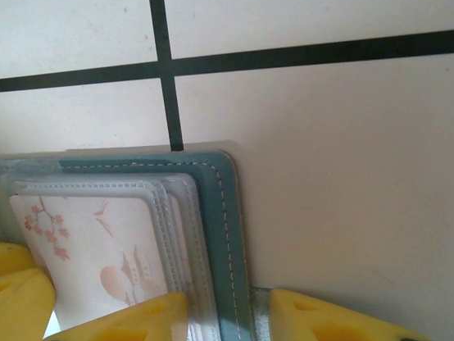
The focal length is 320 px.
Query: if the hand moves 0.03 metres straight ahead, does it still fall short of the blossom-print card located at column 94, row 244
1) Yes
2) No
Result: 2) No
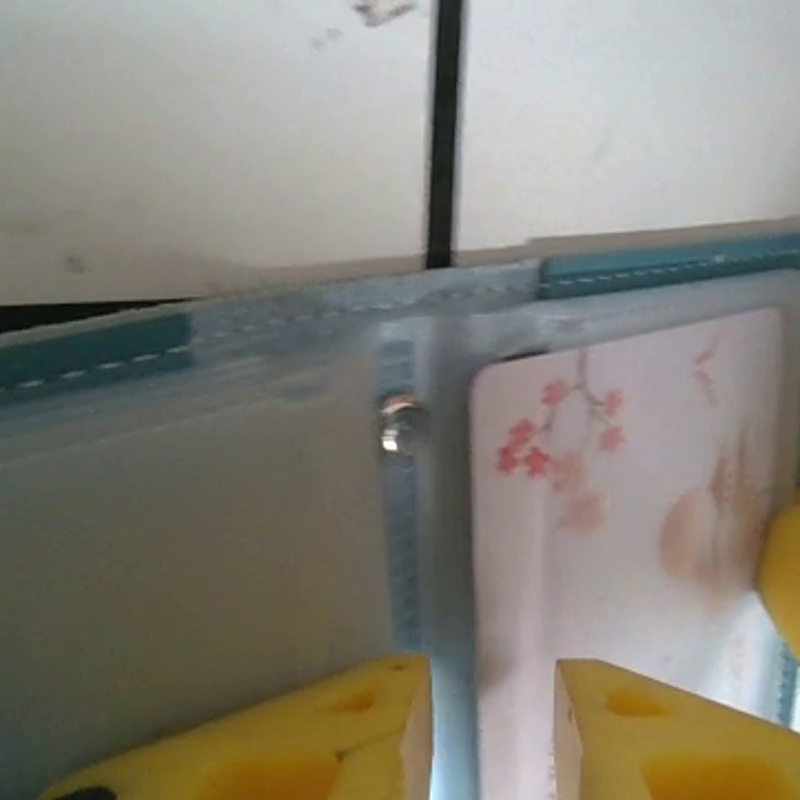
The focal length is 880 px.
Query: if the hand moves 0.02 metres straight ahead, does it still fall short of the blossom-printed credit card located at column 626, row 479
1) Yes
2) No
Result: 1) Yes
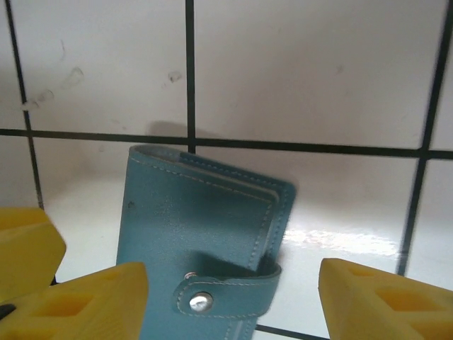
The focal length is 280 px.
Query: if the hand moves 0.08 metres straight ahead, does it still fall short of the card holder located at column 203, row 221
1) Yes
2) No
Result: 2) No
